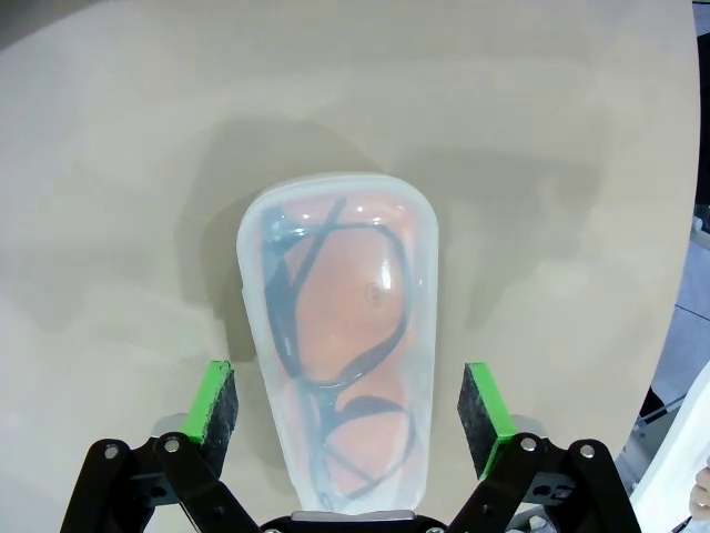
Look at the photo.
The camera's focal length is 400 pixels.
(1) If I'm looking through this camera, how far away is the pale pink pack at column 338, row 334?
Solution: 149 millimeters
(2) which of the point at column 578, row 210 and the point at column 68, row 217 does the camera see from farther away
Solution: the point at column 578, row 210
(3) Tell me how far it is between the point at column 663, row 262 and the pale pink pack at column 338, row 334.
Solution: 183 millimeters
